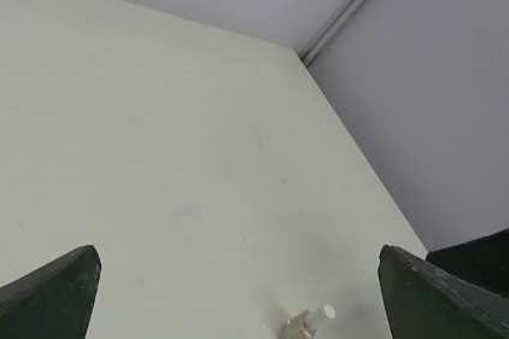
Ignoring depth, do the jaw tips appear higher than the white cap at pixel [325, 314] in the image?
yes

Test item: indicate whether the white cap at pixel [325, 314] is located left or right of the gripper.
right

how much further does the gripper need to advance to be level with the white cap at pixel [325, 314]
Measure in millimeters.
about 136 millimeters

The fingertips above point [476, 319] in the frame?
yes

